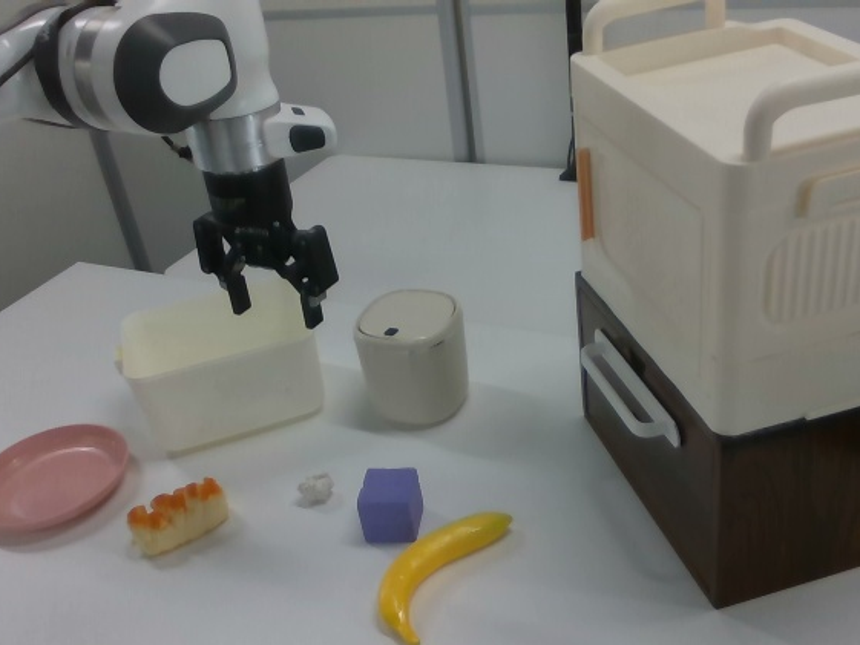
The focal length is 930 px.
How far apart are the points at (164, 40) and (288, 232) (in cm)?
22.2
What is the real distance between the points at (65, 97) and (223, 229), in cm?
20.4
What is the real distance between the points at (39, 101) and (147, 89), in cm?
11.6
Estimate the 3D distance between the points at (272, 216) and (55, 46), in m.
0.22
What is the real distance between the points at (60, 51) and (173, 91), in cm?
9.4
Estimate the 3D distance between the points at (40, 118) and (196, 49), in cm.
15.5
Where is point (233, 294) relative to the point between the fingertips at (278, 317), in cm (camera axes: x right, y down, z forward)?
-4.5, -2.3, 0.1
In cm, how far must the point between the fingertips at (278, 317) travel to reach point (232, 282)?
5.8
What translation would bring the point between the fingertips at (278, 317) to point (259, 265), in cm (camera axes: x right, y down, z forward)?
-1.0, -4.8, -4.2
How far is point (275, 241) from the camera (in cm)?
87.2
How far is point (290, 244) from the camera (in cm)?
87.1
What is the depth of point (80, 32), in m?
0.71
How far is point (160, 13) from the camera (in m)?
0.70
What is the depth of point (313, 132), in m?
0.83
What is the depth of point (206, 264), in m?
0.93
